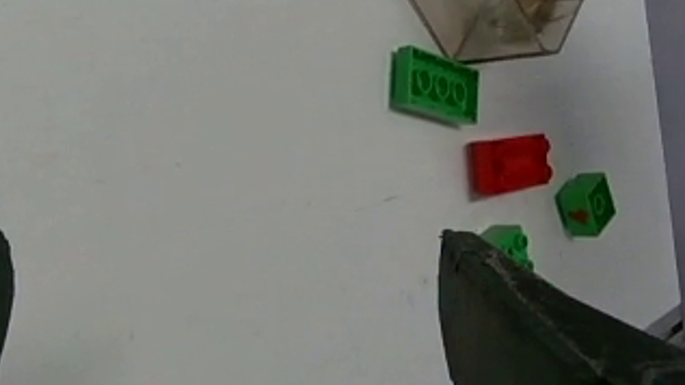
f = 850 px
Q1. Scanning the photo bottom row first and moving up, which gets encountered later, the red lego at 506,165 or the green lego at 437,89?
A1. the green lego

Q2. As the camera sees it, on which side, left or right, is the green lego at 437,89 free to be touched without a sideways swipe also catching the green brick at 582,200?
A2. left

Q3. In this photo, which way should my eyes move to go from the green brick at 582,200 to the green lego at 437,89, right or left?
A3. left

